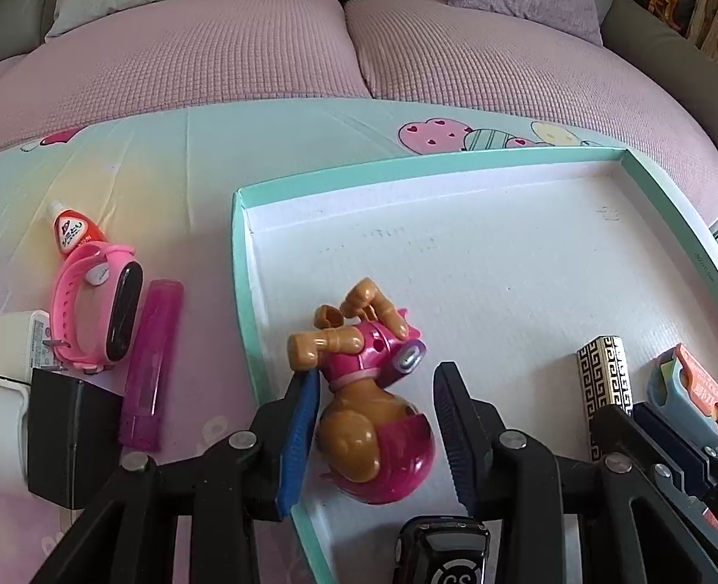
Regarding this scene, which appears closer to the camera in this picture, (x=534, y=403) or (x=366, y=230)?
(x=534, y=403)

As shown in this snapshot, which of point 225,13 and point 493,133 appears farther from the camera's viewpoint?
point 225,13

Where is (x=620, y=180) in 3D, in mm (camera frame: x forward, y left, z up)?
(230, -213, 89)

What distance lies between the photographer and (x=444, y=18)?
1.421 feet

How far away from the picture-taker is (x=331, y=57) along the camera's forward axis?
1.147 feet

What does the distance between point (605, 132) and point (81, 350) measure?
53.6 cm

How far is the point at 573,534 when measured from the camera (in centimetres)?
11.9

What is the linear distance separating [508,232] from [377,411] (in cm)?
13.7

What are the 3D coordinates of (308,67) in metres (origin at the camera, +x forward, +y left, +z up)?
(0.322, 0.055, 0.231)

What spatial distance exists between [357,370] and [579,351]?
0.115 m

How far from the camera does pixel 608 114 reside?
352mm

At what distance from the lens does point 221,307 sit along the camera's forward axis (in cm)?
16.1

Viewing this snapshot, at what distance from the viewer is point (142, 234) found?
0.176 m

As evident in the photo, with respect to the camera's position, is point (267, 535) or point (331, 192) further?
point (331, 192)

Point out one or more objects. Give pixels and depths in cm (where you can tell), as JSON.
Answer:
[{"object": "black express tag", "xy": [440, 577], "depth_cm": 8.7}, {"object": "teal-rimmed white tray", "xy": [240, 251], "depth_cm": 14.3}, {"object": "pink watch", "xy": [97, 310]}]

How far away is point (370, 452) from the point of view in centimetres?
9.8

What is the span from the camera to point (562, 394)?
0.483 feet

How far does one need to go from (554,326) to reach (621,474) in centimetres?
11.7
